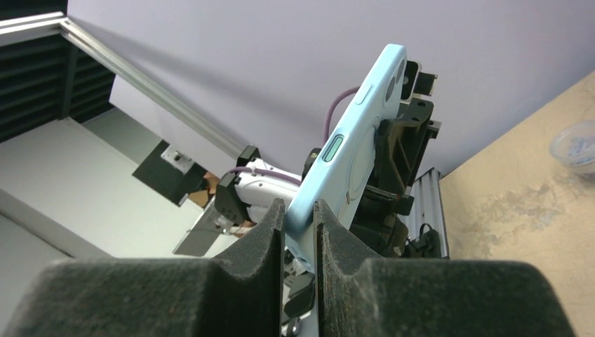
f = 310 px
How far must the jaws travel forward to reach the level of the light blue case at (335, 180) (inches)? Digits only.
0.5
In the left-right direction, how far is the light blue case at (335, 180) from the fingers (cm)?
right: 1.8
